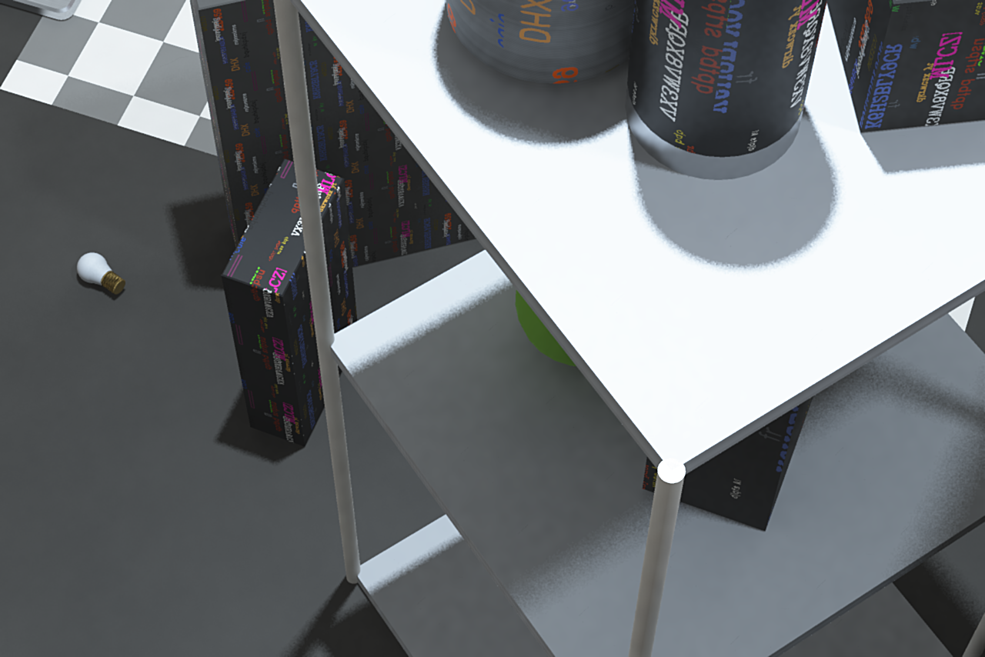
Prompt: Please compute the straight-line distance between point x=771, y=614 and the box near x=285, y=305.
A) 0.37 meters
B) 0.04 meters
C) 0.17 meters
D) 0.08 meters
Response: A) 0.37 meters

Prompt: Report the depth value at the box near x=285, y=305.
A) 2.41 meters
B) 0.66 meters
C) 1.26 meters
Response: C) 1.26 meters

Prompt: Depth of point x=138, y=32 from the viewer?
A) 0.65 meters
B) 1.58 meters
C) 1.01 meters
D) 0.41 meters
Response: B) 1.58 meters

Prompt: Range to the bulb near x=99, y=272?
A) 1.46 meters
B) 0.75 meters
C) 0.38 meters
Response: A) 1.46 meters

